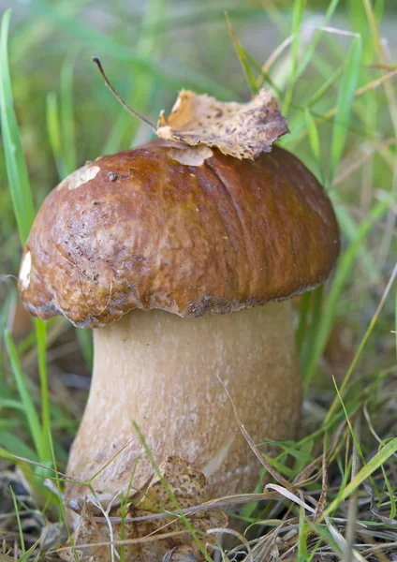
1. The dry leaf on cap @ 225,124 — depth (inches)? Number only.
10.6
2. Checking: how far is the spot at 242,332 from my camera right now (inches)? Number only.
10.3
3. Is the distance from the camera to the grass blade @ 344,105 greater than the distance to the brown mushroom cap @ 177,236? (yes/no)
Yes
